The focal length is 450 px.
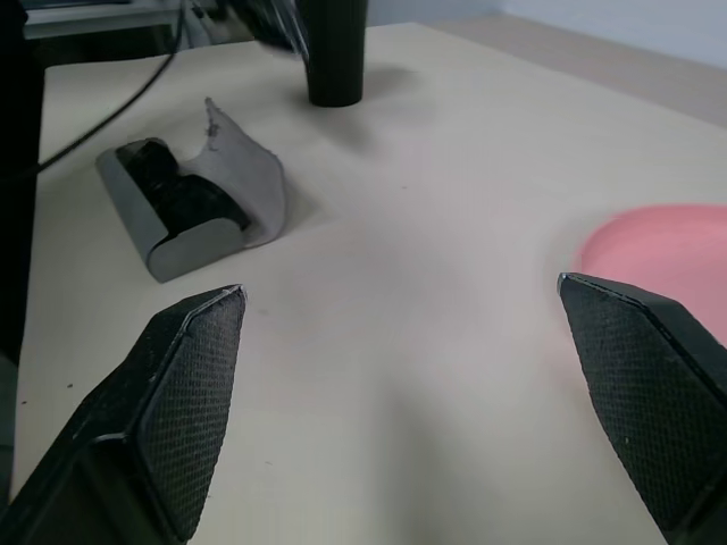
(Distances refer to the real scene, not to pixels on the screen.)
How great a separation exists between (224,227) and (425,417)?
168 millimetres

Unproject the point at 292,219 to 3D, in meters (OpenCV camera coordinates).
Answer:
(-0.047, -0.037, 0.318)

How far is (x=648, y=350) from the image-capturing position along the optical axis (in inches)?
2.78

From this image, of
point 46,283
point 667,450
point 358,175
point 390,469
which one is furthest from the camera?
point 358,175

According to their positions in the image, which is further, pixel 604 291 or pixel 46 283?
pixel 46 283

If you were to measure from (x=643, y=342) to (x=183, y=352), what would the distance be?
73mm

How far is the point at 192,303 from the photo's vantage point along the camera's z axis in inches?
3.19

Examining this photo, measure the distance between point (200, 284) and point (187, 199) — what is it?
61mm

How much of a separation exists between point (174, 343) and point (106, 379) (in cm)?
1.0

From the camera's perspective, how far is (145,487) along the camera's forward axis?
0.058 metres

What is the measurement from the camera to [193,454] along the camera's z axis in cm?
6.9

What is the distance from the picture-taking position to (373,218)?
1.044ft

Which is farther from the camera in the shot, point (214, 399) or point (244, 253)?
point (244, 253)

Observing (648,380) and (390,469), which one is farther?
(390,469)

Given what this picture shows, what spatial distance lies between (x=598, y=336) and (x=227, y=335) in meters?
0.072

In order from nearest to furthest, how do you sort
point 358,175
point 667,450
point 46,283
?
1. point 667,450
2. point 46,283
3. point 358,175

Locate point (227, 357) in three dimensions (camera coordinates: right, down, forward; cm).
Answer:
(-2.6, 1.7, 8.7)

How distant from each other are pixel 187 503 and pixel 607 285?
8.3cm

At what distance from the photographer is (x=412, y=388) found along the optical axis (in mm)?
205

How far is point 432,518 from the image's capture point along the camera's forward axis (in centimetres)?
15.8

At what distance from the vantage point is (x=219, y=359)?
8.3 cm

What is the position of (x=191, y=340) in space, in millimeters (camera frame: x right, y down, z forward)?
(-27, 11, 71)

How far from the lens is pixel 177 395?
0.214 feet
